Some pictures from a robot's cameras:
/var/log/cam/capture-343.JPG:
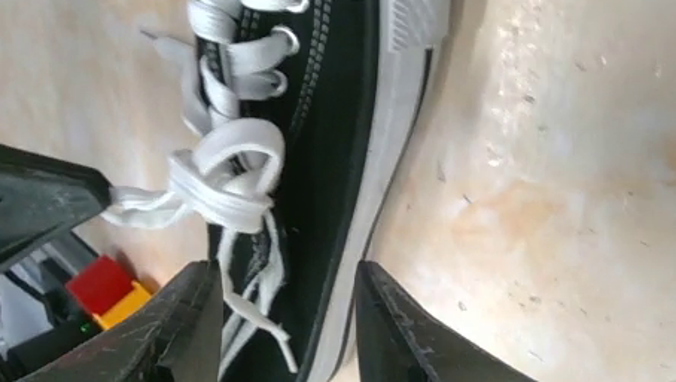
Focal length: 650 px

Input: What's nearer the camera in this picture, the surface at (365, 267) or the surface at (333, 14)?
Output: surface at (365, 267)
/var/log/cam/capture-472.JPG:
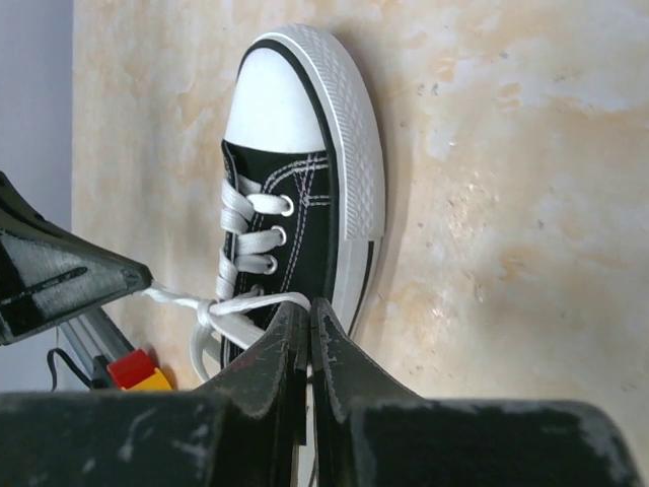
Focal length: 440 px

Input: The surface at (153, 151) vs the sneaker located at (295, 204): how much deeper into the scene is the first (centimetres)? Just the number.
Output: 18.2
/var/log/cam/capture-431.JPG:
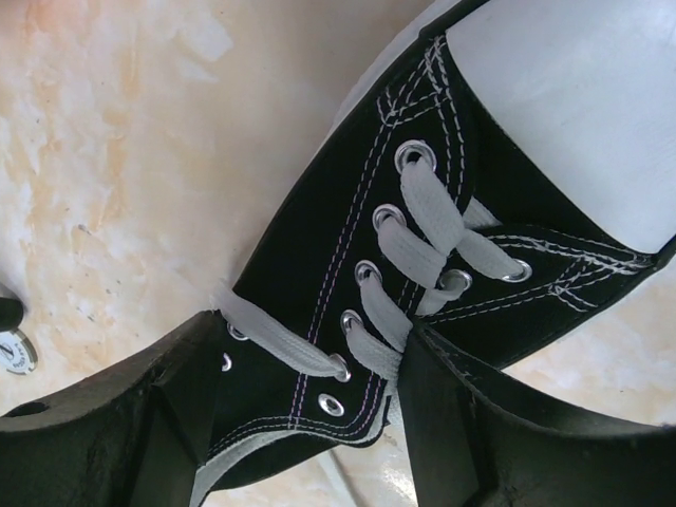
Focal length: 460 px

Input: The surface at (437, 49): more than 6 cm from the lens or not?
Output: yes
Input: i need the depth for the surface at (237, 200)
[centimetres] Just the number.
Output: 16.7
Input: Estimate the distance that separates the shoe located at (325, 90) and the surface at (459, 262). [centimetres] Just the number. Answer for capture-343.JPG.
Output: 7.2
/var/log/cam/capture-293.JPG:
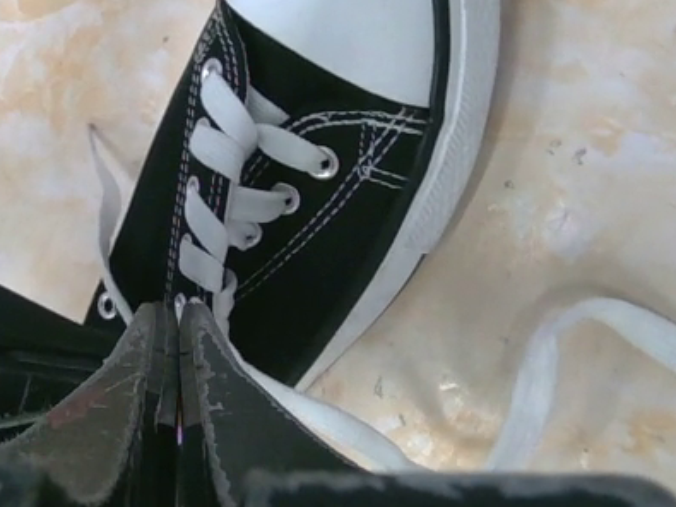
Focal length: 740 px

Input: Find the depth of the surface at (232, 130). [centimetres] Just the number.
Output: 19.9
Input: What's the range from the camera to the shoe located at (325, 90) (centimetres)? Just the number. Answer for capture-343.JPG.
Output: 18.9
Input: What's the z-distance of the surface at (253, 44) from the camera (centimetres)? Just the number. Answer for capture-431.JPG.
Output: 14.0
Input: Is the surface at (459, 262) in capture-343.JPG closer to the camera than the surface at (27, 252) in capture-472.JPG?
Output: yes
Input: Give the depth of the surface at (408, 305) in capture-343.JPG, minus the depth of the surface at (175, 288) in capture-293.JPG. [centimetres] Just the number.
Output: -10.2
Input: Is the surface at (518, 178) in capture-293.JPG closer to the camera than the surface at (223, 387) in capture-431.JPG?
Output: no
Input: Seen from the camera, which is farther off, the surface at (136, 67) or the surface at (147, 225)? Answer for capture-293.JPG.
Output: surface at (136, 67)
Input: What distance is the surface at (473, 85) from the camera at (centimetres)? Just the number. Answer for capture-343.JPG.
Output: 18.6
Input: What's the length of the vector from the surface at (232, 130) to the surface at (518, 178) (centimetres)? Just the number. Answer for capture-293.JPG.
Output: 8.1
